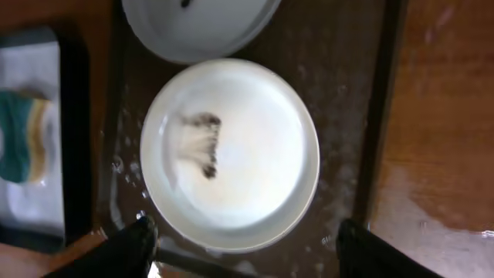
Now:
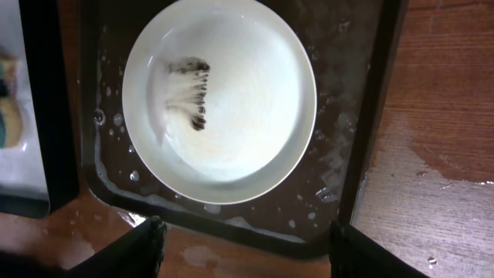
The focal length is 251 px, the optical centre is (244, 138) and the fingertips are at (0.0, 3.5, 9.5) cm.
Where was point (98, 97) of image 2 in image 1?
[117, 145]
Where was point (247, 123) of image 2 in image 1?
[255, 172]
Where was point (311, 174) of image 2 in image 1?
[317, 224]
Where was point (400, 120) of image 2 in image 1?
[399, 173]
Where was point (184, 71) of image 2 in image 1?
[198, 124]
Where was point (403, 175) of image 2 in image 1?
[406, 225]
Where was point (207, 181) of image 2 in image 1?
[216, 227]
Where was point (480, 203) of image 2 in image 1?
[483, 253]
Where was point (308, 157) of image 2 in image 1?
[313, 205]
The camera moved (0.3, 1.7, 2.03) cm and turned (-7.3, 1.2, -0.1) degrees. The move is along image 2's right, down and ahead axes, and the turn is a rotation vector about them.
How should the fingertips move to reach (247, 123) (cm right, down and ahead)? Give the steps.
In image 1: (255, 172)
Lens distortion: small
With the camera's turn undone = (255, 172) rotated by (7.3, -1.2, 0.1) degrees = (250, 140)
Shift in y = 140 - 123 = 17 px
Pixels from centre = 140 - 138 = 2 px
Depth = (focal length * move down - pixels from centre * move ahead) / shift = (251 * 1.7 - 2 * 2.03) / 17 = (426.7 - 4.06) / 17 = 422.64 / 17 = 24.9 cm
Right of the camera = (x - centre x) * depth / focal length = (247 - 244) * 24.9 / 251 = 0.3 cm
Down from the camera = (y - centre y) * depth / focal length = (123 - 138) * 24.9 / 251 = -1.5 cm
Offset = (right, down, depth) - fingertips = (0.3, -1.5, 24.9) - (0.0, 3.5, 9.5) = (0.3, -5.0, 15.4) cm
Would the fingertips close on that exact spot? no
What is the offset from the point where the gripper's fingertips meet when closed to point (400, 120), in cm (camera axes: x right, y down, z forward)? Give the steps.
In image 1: (399, 173)
Lens distortion: small
With the camera's turn undone = (399, 173) rotated by (7.3, -1.2, 0.1) degrees = (390, 141)
Shift in y = 141 - 120 = 21 px
Pixels from centre = 141 - 138 = 3 px
Depth = (focal length * move down - pixels from centre * move ahead) / shift = (251 * 1.7 - 3 * 2.03) / 21 = (426.7 - 6.09) / 21 = 420.61 / 21 = 20.0 cm
Right of the camera ≈ 12.6 cm
Down from the camera ≈ -1.4 cm
Offset = (right, down, depth) - fingertips = (12.6, -1.4, 20.0) - (0.0, 3.5, 9.5) = (12.6, -4.9, 10.5) cm
Would the fingertips close on that exact spot? no
